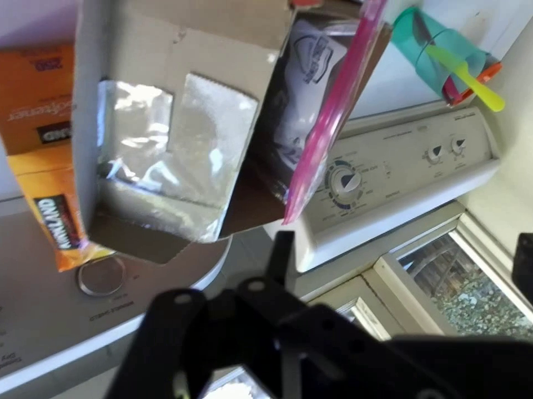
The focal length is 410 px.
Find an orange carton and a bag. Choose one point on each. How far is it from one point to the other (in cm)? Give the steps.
Orange carton: pixel (37, 105), depth ≈ 32.7 cm
Bag: pixel (329, 122), depth ≈ 31.3 cm
Difference in the image plane ≈ 23.5 cm
Depth difference = 32.7 - 31.3 = 1.4 cm
Straight-line distance = sqrt(difference in the image plane^2 + depth difference^2) = sqrt(23.5^2 + 1.4^2) = 23.5 cm
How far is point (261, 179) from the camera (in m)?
0.449
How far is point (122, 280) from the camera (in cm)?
51.8
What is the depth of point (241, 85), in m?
0.272
